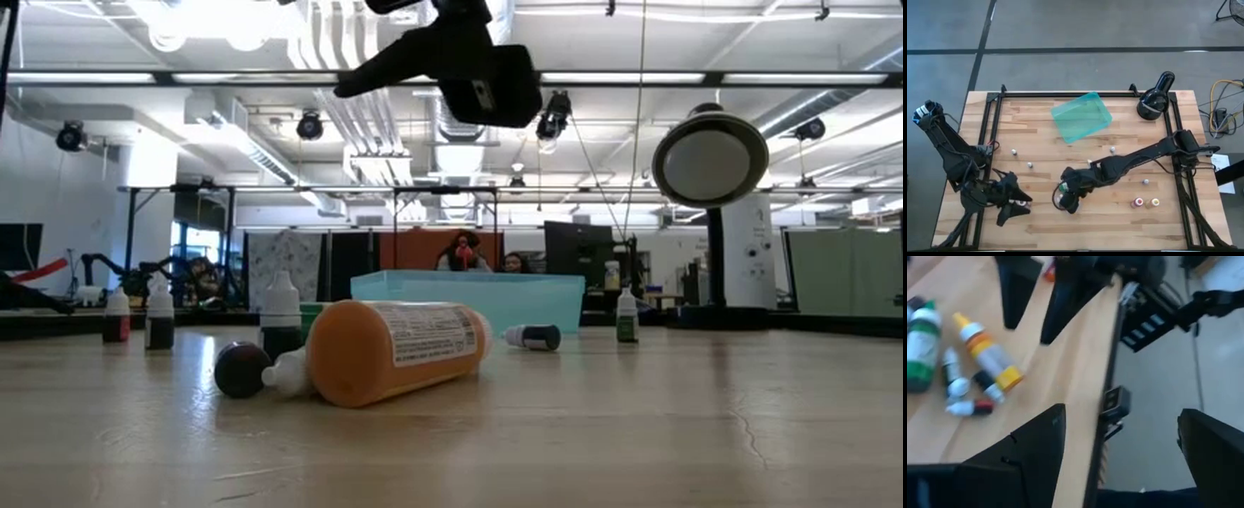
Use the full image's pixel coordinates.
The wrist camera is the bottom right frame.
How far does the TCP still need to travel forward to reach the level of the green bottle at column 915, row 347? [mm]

Around 154 mm to go.

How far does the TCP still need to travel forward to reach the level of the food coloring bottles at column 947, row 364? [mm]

Around 178 mm to go.

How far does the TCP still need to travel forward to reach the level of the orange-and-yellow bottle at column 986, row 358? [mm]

Around 200 mm to go.

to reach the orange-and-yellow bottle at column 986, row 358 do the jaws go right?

No

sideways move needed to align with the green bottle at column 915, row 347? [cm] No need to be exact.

Should be 21 cm left.

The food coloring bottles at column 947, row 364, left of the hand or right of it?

Left, that's it.

